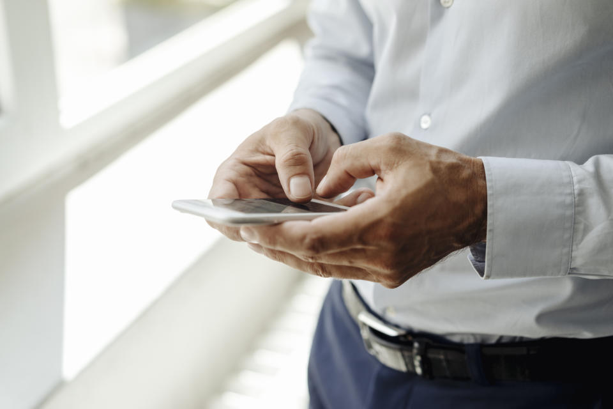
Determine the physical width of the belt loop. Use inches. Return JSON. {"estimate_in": 0.5}
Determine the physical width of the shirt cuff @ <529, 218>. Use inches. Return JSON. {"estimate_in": 3.3}
